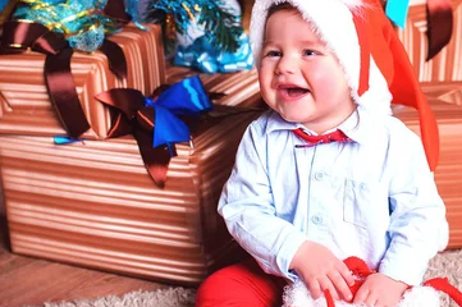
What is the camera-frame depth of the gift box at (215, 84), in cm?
158.3
